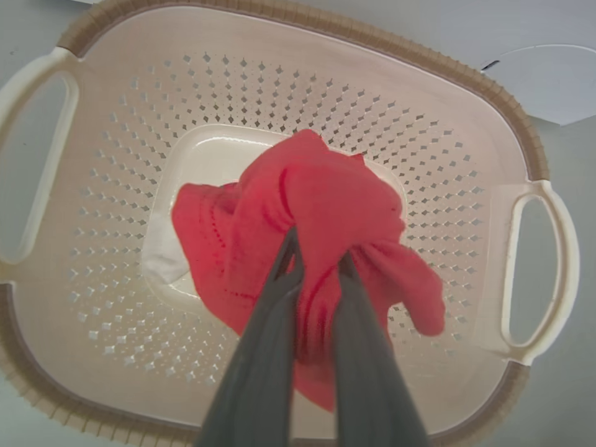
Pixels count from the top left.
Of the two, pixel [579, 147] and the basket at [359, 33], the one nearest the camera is the basket at [359, 33].
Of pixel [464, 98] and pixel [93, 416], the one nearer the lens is pixel [93, 416].
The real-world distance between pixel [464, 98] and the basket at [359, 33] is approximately 0.086 metres.
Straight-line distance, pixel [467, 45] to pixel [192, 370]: 0.327 metres.
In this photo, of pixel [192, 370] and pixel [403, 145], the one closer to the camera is pixel [192, 370].
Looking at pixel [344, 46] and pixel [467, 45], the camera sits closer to pixel [344, 46].
